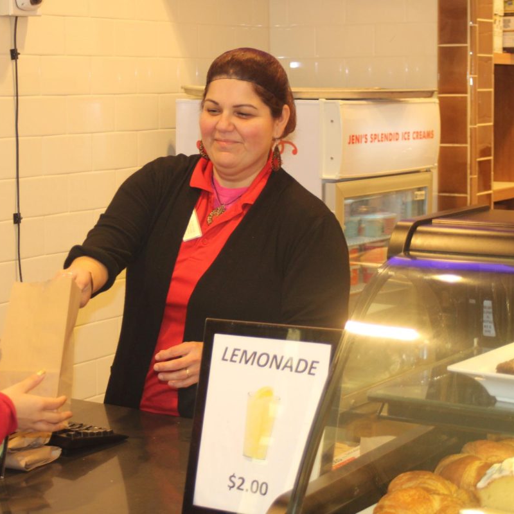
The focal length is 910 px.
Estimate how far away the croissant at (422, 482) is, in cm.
139.6
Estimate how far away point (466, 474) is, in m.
1.41
